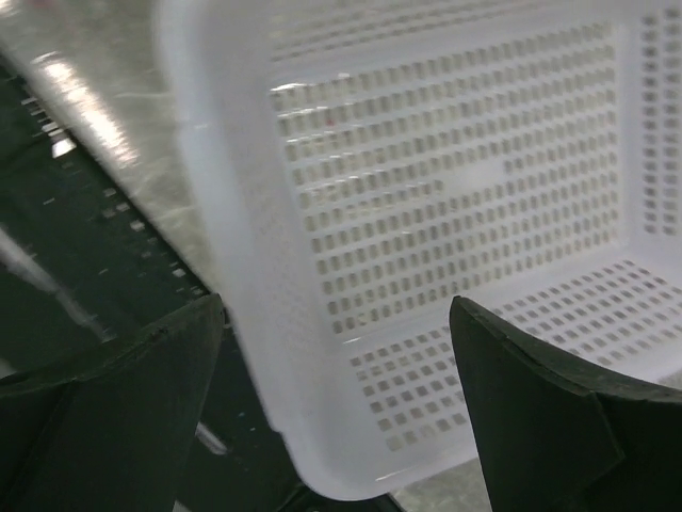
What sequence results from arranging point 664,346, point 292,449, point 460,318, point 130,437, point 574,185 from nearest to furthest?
point 130,437, point 460,318, point 292,449, point 664,346, point 574,185

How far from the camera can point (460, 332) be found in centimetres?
13.4

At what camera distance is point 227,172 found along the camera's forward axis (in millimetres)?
165

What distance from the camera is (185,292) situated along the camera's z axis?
0.274m

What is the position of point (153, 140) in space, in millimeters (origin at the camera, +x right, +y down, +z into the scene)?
(-116, -68, 249)

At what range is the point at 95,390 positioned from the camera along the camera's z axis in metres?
0.076

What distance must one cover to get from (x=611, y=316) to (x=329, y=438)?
0.234m

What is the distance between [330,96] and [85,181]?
0.156 meters

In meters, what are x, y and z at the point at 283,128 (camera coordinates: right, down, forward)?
(-0.041, -0.080, 0.266)

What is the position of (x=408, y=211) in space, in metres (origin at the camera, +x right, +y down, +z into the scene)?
(0.043, -0.030, 0.300)

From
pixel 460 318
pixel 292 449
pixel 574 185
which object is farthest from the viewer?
pixel 574 185

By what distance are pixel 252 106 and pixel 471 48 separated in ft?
0.504

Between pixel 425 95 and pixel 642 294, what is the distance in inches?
9.24

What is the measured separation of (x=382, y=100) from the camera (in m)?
0.277

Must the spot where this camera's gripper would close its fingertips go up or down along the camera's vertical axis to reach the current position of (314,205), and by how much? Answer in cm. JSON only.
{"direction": "up", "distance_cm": 5.1}

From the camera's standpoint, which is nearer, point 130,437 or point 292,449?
point 130,437

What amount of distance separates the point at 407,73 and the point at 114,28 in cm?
17.5

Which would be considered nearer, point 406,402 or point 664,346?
point 406,402

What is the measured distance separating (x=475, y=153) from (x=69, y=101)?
25.8cm

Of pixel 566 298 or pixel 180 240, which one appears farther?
pixel 566 298

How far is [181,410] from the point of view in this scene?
0.113 meters

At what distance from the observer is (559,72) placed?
304mm

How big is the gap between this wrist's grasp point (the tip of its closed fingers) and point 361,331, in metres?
0.172

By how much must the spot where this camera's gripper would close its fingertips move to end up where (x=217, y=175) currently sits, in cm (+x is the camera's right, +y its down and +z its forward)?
(-4.6, -4.9, 1.5)

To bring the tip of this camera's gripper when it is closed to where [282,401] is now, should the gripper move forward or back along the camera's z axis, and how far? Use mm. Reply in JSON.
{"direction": "forward", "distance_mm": 45}

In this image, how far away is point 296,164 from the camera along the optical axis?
0.273m

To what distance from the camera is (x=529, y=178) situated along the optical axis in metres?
0.319
